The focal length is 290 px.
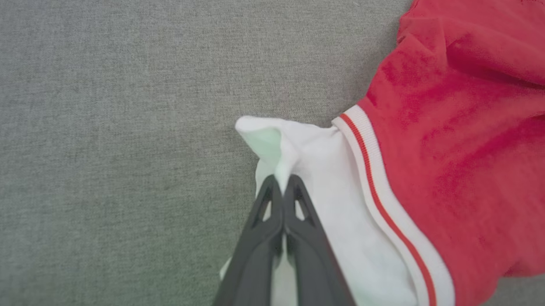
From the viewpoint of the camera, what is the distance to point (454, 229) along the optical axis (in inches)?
5.33

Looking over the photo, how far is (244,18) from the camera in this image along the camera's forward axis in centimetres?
19.3

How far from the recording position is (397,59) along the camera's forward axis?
6.65 inches

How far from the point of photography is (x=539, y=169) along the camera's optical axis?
0.165m

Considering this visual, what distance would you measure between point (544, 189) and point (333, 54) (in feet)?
0.496

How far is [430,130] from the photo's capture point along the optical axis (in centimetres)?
16.7

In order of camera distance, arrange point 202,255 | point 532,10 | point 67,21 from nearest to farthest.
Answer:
point 202,255
point 67,21
point 532,10

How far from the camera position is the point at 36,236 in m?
0.134

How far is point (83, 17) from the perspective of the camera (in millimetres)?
182

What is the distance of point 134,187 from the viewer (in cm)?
14.6

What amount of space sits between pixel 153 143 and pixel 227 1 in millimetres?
116

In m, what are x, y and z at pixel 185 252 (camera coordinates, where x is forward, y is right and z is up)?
(0.140, -0.041, -0.047)

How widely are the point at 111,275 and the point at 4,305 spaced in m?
0.045

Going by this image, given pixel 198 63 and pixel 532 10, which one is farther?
pixel 532 10

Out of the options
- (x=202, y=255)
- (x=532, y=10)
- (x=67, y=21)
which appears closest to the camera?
(x=202, y=255)

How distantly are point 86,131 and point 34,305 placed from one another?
8.2cm

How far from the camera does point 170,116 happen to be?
0.160 metres

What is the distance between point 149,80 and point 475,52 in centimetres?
21.2

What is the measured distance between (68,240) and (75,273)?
0.59 inches

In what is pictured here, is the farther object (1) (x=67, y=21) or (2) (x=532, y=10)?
(2) (x=532, y=10)

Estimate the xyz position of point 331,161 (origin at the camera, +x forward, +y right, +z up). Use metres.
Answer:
(0.137, 0.028, -0.004)

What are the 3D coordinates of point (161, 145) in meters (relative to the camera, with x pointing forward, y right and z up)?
(0.154, -0.058, 0.004)
